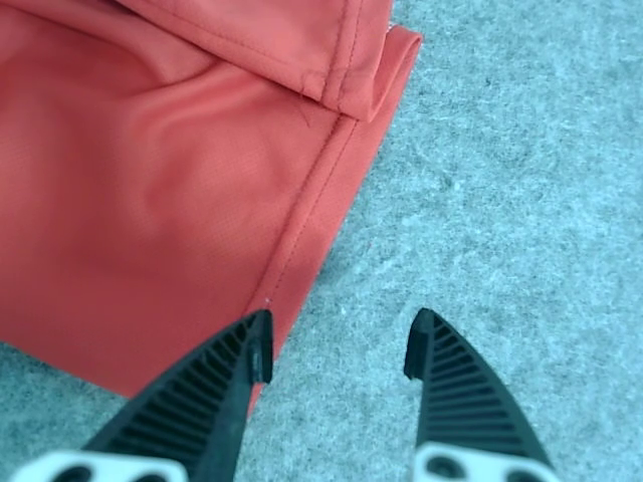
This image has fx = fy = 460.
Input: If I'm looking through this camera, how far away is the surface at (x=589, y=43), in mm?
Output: The distance from the camera to the surface at (x=589, y=43) is 190 millimetres.
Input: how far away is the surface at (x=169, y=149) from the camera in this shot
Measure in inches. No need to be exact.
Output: The surface at (x=169, y=149) is at a depth of 7 inches.
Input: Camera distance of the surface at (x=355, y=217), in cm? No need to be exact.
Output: In this image, the depth of the surface at (x=355, y=217) is roughly 18 centimetres.
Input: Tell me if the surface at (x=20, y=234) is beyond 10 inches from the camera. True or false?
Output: False
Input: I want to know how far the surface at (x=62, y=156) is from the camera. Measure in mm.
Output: Looking through the camera, the surface at (x=62, y=156) is about 165 millimetres away.
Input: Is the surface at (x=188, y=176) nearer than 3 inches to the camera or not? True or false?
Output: False
